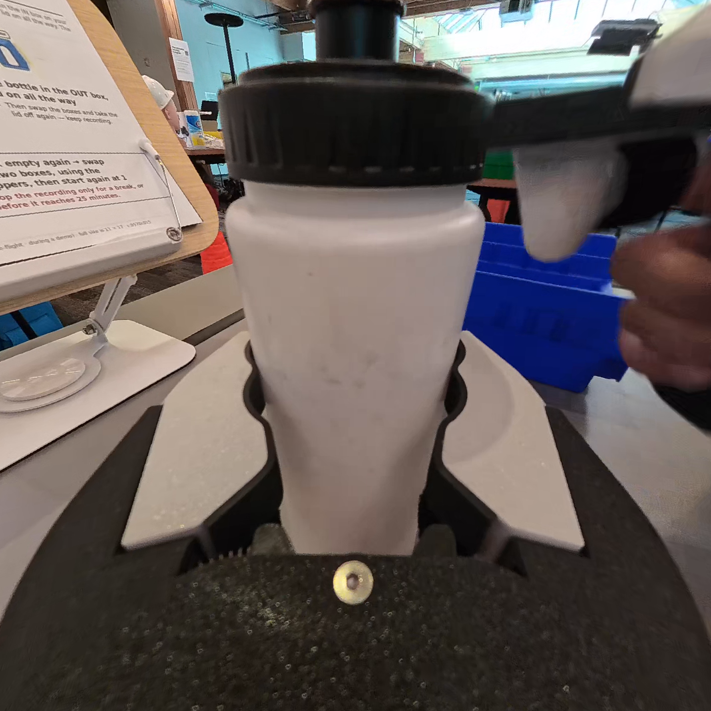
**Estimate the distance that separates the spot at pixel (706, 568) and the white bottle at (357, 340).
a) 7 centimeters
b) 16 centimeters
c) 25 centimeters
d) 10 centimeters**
c

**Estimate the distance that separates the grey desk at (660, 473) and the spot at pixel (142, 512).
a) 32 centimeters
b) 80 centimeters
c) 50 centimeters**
a

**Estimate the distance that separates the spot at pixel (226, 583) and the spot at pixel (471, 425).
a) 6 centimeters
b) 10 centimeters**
a

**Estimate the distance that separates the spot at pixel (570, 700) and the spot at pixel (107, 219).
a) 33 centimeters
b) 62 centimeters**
a

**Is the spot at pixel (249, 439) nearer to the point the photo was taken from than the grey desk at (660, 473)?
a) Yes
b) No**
a

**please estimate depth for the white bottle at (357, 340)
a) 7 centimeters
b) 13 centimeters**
a

